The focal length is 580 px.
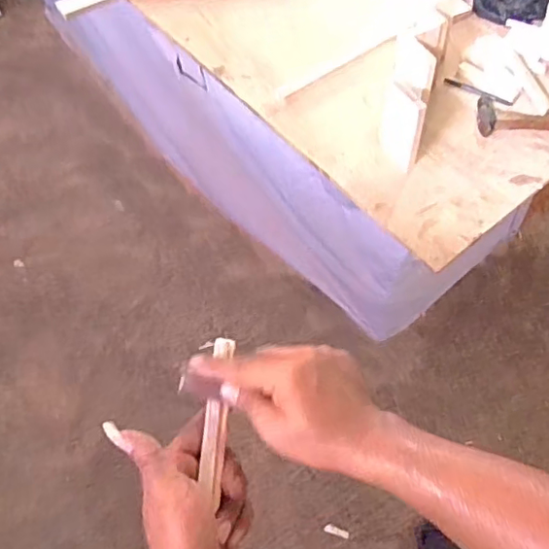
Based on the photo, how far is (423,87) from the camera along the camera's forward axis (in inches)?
38.08

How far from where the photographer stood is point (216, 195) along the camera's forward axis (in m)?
1.848

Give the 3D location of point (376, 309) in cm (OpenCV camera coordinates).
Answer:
(28.4, 9.6, 157.9)

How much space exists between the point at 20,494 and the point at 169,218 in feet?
2.864

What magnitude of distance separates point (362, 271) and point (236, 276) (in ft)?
1.542

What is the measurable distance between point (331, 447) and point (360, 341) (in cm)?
118.0

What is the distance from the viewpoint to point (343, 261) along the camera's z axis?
147.2cm

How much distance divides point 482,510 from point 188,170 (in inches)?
65.12

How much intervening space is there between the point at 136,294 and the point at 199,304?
194 mm

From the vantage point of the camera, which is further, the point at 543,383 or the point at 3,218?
the point at 3,218

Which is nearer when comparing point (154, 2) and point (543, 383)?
point (154, 2)

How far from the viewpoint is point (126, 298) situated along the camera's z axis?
5.761ft

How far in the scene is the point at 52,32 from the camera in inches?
87.38

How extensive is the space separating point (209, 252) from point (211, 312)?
0.685ft

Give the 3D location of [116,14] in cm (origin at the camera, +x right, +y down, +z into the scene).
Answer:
(-44.0, -73.2, 164.3)

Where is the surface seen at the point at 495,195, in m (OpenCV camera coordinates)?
(0.392, -0.140, 0.982)

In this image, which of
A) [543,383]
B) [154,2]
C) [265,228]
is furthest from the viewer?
[265,228]

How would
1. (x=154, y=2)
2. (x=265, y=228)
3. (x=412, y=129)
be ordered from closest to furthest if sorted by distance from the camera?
(x=412, y=129) < (x=154, y=2) < (x=265, y=228)

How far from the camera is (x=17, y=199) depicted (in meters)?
1.924

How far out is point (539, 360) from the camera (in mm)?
1574

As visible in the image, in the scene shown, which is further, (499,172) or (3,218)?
(3,218)

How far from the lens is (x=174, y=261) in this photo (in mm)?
1812

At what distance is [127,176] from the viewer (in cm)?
199.7
